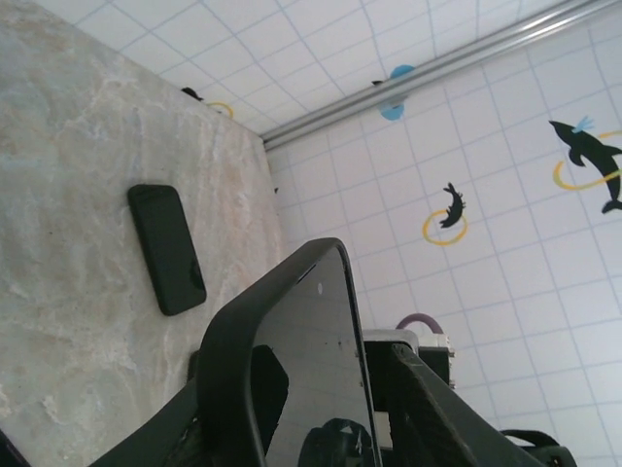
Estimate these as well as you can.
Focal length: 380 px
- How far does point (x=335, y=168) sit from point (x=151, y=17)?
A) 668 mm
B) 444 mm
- B
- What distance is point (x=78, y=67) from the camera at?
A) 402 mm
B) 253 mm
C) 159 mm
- A
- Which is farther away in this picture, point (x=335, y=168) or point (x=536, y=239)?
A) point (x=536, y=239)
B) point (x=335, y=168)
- B
